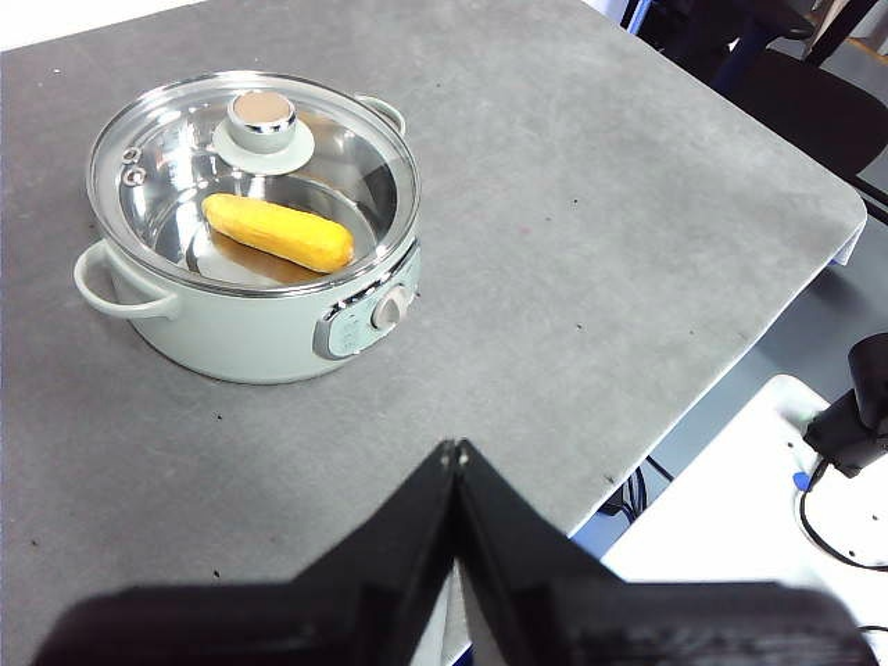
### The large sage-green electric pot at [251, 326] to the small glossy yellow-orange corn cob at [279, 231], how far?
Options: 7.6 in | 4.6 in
4.6 in

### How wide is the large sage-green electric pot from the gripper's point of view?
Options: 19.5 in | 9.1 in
9.1 in

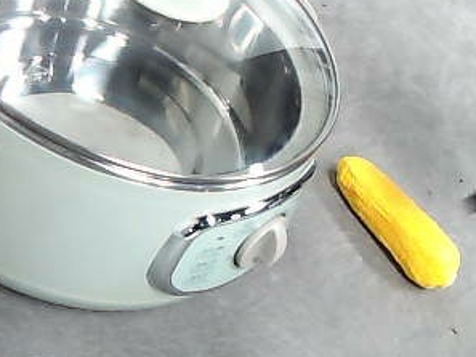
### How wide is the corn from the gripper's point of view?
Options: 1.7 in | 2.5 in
1.7 in

